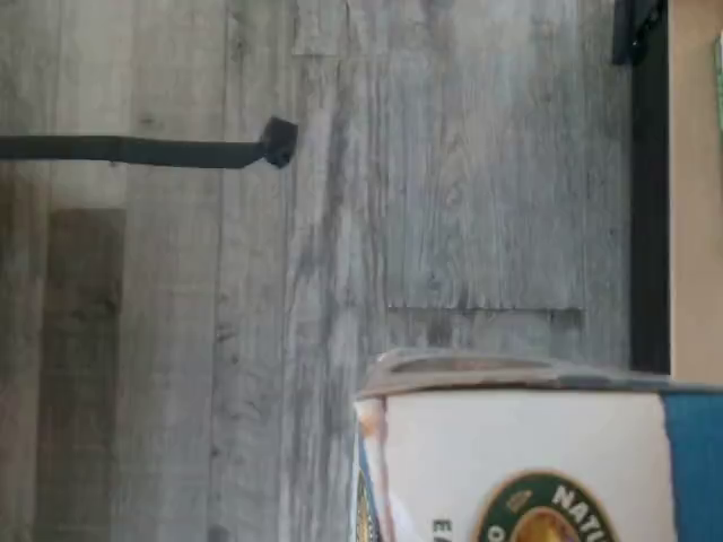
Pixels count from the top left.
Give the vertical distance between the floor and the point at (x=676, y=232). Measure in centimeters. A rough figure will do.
roughly 8 cm
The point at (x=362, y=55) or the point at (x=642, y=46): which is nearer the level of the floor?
the point at (x=362, y=55)
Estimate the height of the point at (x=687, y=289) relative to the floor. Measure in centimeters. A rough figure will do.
roughly 8 cm
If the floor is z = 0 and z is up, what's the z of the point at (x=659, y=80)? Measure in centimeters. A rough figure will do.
roughly 6 cm
